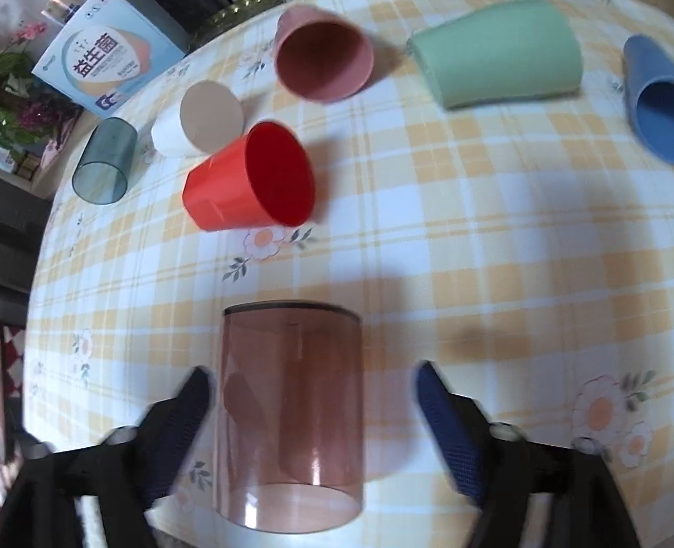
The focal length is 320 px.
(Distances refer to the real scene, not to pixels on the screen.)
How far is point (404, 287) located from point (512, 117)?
0.454 ft

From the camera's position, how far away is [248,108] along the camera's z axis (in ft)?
0.832

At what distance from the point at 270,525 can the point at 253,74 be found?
0.354 meters

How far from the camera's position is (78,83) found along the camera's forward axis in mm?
383

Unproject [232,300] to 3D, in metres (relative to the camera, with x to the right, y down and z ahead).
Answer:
(-0.067, 0.017, 0.196)

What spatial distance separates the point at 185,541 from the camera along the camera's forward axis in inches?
6.06

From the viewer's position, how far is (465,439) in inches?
2.68

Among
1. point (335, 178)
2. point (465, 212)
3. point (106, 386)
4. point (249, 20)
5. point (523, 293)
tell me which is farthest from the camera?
point (249, 20)

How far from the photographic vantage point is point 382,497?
13.3 cm

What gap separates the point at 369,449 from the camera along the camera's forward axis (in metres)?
0.143

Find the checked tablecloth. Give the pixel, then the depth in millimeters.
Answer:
(470, 269), 154 millimeters

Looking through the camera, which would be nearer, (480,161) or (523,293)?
(523,293)

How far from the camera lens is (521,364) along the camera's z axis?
132 mm

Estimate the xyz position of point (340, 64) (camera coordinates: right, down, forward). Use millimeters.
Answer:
(7, -171, 218)

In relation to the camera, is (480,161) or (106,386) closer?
(480,161)

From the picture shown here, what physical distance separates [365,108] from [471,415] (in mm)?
205

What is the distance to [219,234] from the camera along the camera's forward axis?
21.7 centimetres

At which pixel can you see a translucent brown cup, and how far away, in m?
[289, 417], 0.098 m

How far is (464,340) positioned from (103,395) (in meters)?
0.298
